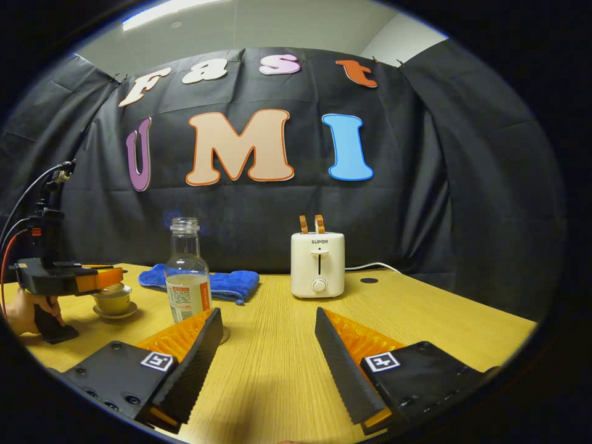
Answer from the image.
[INFO] closest to lens, the point at x=111, y=282 or the point at x=180, y=105: the point at x=111, y=282
[INFO] nearest pick (the point at x=135, y=237, the point at x=121, y=320): the point at x=121, y=320
[INFO] the point at x=121, y=320–the point at x=126, y=203 distance: 684 millimeters
